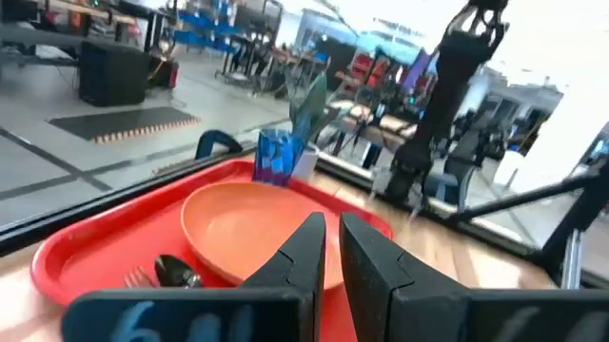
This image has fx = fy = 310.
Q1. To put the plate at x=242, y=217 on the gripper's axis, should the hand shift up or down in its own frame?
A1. down

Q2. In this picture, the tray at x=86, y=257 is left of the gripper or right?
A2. left

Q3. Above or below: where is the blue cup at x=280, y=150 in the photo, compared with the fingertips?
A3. above

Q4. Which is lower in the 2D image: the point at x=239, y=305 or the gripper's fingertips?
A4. the point at x=239, y=305

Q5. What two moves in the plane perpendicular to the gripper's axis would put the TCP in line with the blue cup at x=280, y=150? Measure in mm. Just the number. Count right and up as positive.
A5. (-58, -92)

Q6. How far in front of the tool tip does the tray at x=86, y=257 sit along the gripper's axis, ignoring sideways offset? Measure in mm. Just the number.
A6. 175

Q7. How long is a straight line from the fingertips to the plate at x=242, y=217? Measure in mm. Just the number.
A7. 385

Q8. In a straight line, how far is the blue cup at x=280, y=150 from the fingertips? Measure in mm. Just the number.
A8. 443

